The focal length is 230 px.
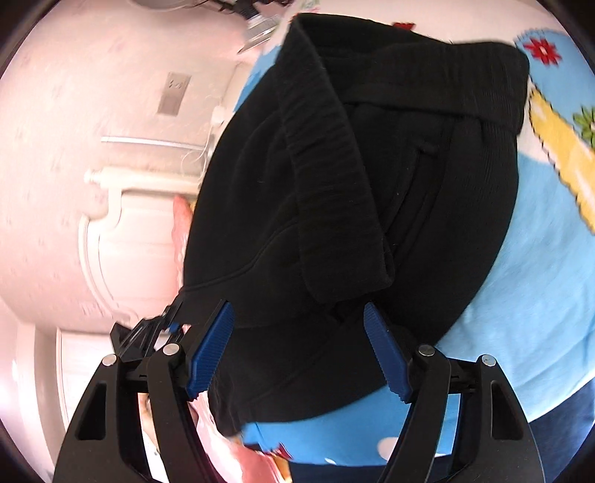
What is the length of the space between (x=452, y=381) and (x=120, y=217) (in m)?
1.191

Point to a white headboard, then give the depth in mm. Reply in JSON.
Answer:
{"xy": [123, 208], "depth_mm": 803}

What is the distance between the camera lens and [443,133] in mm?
76

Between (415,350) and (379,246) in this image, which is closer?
(415,350)

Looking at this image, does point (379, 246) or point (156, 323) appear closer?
point (379, 246)

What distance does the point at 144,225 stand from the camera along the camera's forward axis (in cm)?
92.2

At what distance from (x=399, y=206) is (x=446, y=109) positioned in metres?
0.052

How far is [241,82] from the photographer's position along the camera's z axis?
516 millimetres

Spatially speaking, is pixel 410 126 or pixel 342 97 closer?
pixel 410 126

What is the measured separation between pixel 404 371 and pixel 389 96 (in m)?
0.123

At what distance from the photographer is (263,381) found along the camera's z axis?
0.208m

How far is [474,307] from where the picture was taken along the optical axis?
7.8 cm

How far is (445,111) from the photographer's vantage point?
0.072 metres

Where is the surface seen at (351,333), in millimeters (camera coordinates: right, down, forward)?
(31, 52, 127)

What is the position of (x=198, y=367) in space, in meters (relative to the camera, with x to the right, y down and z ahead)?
(-0.036, 0.044, 0.069)

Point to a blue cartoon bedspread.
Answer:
(521, 282)

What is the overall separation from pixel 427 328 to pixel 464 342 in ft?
0.070

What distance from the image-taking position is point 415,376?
63 millimetres

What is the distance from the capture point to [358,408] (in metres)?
0.126
